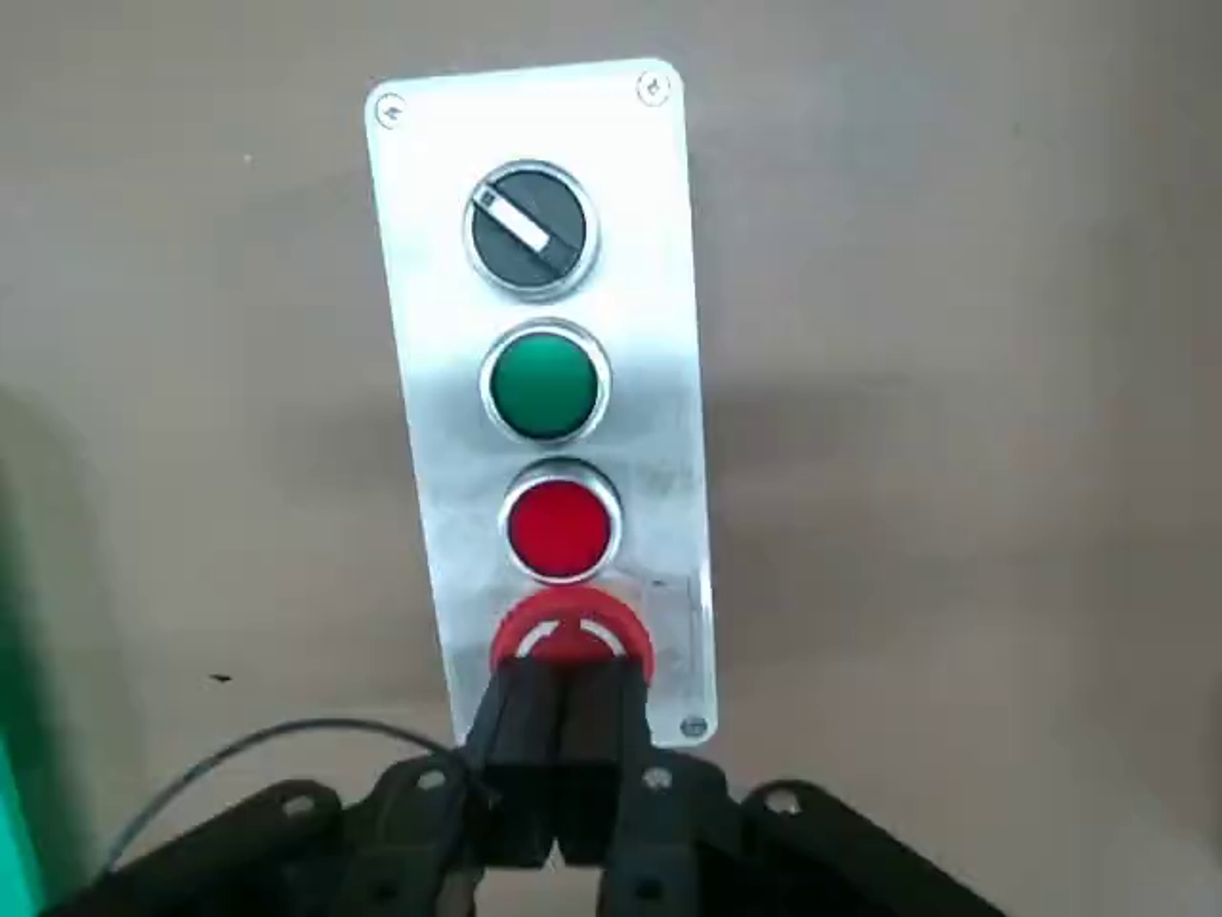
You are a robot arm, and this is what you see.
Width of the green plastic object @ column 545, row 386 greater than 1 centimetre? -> yes
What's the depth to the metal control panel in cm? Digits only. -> 15.5
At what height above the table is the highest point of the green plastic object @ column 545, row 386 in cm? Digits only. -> 7.7
